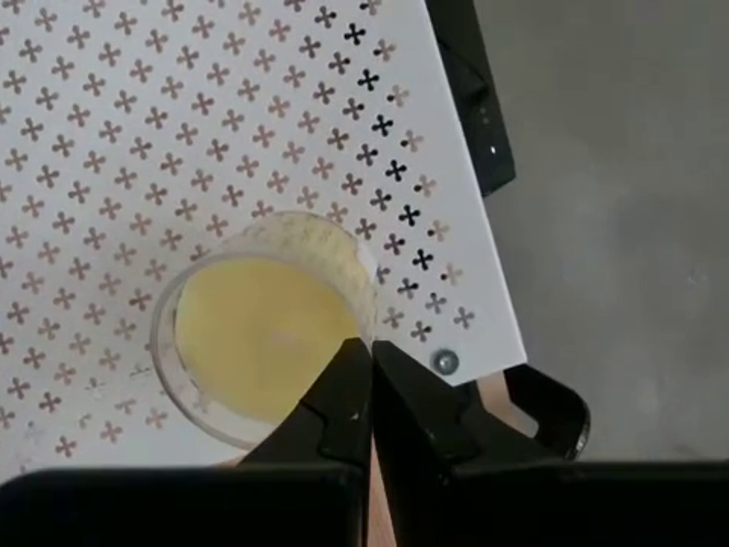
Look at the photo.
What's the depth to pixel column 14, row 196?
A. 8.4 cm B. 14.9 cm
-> B
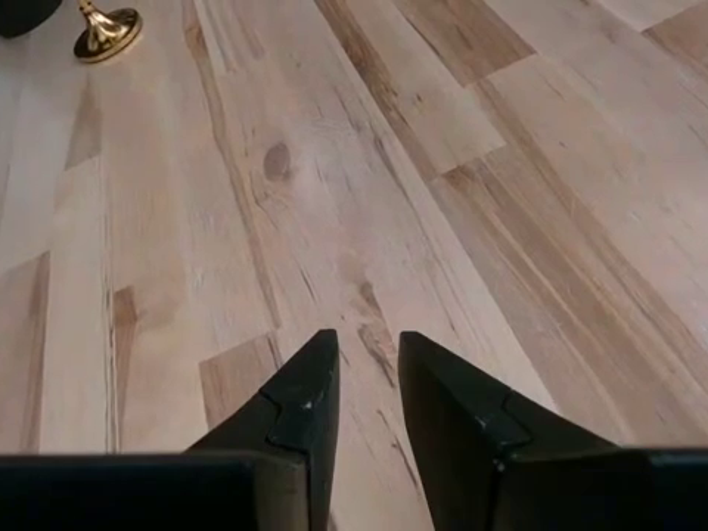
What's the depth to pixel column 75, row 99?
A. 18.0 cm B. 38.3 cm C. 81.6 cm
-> B
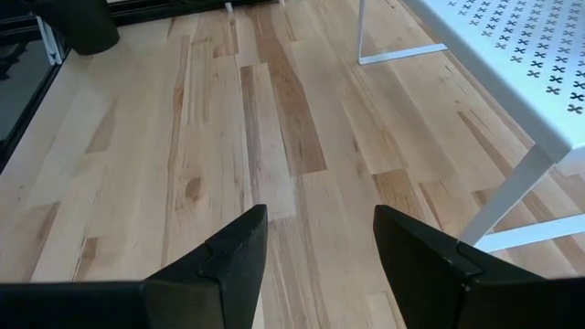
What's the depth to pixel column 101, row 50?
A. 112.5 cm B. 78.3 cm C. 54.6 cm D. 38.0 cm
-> C
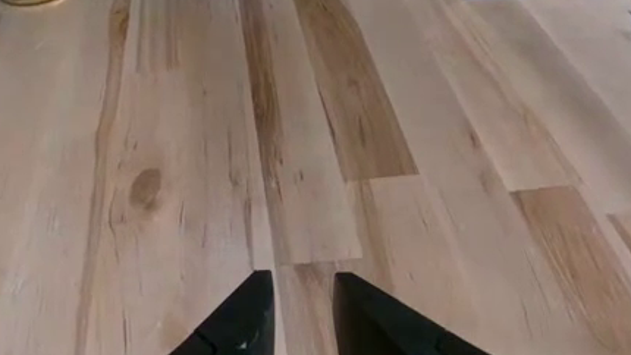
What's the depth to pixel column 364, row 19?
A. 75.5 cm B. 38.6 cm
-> B
